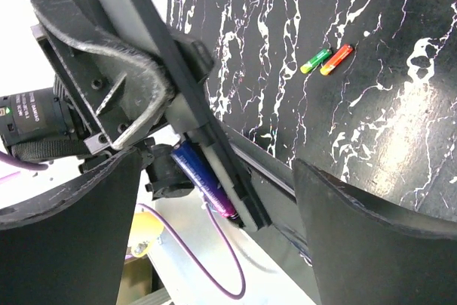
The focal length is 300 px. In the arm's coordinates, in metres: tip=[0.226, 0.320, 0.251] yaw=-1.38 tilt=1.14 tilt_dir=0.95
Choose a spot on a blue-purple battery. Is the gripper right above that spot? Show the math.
Blue-purple battery: pixel (197, 170)
Going straight down, the gripper lands at: (215, 167)
Offset right in the picture ≈ 0.003 m
Offset up in the picture ≈ 0.000 m
Picture right, in the arm's axes = (cos(yaw), sin(yaw)) = (cos(-1.38), sin(-1.38)) = (0.190, -0.982)
Picture up, in the arm's axes = (-sin(yaw), cos(yaw)) = (0.982, 0.190)
Move = offset right × picture right + offset up × picture up = 0.003 × (0.190, -0.982) + 0.000 × (0.982, 0.190) = (0.001, -0.003) m
New position = tip + move = (0.226, 0.320) + (0.001, -0.003) = (0.227, 0.317) m
Length of the move = √(0.001² + (-0.003)²) = 0.003 m
Lined up (within 0.02 m)? 0.003 < 0.02, so yes
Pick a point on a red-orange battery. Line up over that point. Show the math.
Red-orange battery: pixel (347, 49)
Going straight down, the gripper lands at: (215, 167)
Offset right in the picture ≈ -0.077 m (measured parallel to the ground, though from here the point appears right of the landing spot)
Offset up in the picture ≈ 0.078 m
Picture right, in the arm's axes = (cos(yaw), sin(yaw)) = (cos(-1.38), sin(-1.38)) = (0.190, -0.982)
Picture up, in the arm's axes = (-sin(yaw), cos(yaw)) = (0.982, 0.190)
Move = offset right × picture right + offset up × picture up = -0.077 × (0.190, -0.982) + 0.078 × (0.982, 0.190) = (0.062, 0.090) m
New position = tip + move = (0.226, 0.320) + (0.062, 0.090) = (0.288, 0.410) m
Length of the move = √(0.062² + 0.090²) = 0.109 m
Lined up before moving (within 0.02 m)? 0.109 ≥ 0.02, so no
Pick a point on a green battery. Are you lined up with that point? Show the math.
Green battery: pixel (325, 53)
Going straight down, the gripper lands at: (215, 167)
Offset right in the picture ≈ -0.105 m (measured parallel to the ground, though from here the point appears right of the landing spot)
Offset up in the picture ≈ 0.075 m
Picture right, in the arm's axes = (cos(yaw), sin(yaw)) = (cos(-1.38), sin(-1.38)) = (0.190, -0.982)
Picture up, in the arm's axes = (-sin(yaw), cos(yaw)) = (0.982, 0.190)
Move = offset right × picture right + offset up × picture up = -0.105 × (0.190, -0.982) + 0.075 × (0.982, 0.190) = (0.054, 0.117) m
New position = tip + move = (0.226, 0.320) + (0.054, 0.117) = (0.280, 0.437) m
Length of the move = √(0.054² + 0.117²) = 0.129 m
Lined up (within 0.02 m)? 0.129 ≥ 0.02, so no
